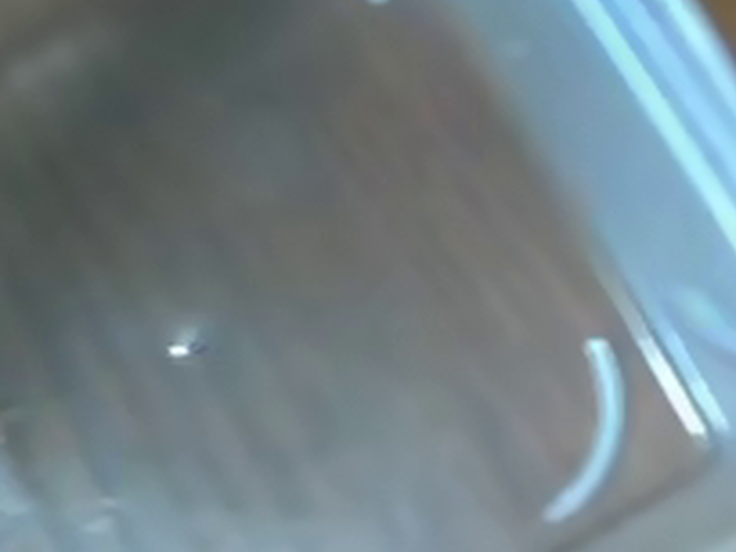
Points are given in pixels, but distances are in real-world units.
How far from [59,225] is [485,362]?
0.103 metres

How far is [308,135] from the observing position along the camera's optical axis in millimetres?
264

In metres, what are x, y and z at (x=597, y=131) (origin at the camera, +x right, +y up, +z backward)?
(0.049, 0.031, -0.251)

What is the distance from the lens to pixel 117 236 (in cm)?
26.8

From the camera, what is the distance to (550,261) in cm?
25.0

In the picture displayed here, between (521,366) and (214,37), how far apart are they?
0.341ft

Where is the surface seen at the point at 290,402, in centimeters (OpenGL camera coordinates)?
(-1.7, -2.7, -25.4)

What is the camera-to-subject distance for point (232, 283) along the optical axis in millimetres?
261

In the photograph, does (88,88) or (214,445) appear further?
(88,88)

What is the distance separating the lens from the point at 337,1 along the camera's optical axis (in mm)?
269

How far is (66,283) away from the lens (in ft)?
0.878

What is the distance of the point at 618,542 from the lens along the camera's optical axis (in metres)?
0.237

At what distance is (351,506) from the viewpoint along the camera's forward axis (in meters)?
0.248

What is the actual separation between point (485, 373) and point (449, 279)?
0.071 feet

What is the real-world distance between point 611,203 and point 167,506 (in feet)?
0.380

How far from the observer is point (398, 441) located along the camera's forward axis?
24.9cm

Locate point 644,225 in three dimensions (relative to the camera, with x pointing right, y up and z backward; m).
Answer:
(0.058, 0.011, -0.248)

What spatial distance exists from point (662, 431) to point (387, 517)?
59 mm
